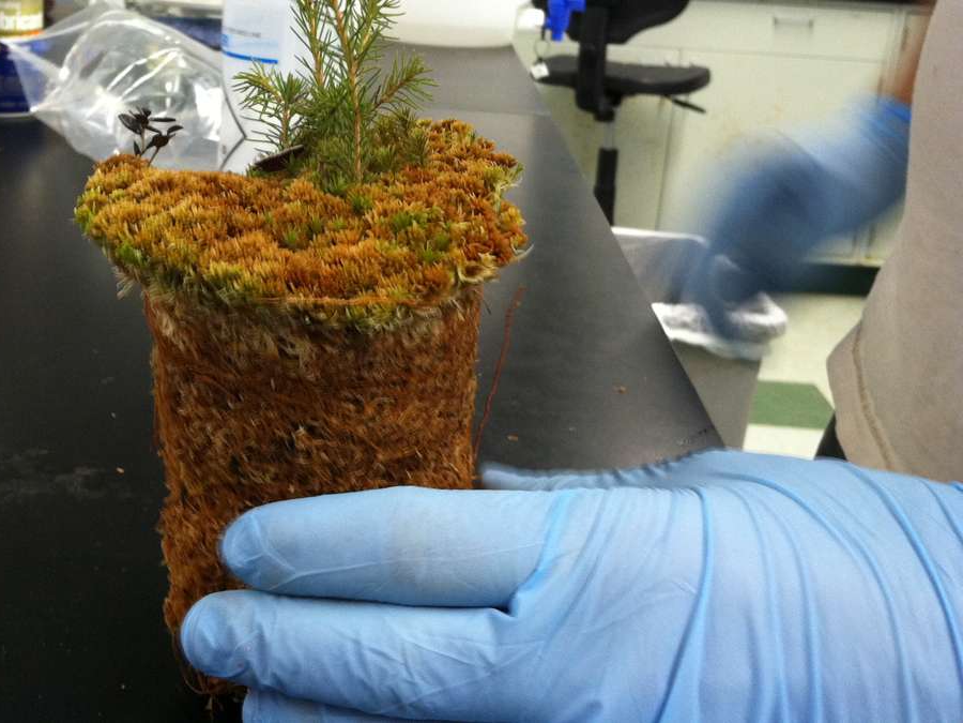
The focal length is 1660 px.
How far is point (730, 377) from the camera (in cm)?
140.9
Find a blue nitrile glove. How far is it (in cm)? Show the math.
Pixel: (800, 199)
Edge pixels: (687, 289), (907, 113)
Span in the image = √((907 − 687)² + (289 − 113)²) = 282 px
Real span ≈ 17.7 cm
Distance from the camera = focal length × real span ÷ span in the image = 1660 × 17.7 ÷ 282 = 104.2 cm
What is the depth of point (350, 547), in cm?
81.4
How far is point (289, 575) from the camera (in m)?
0.821
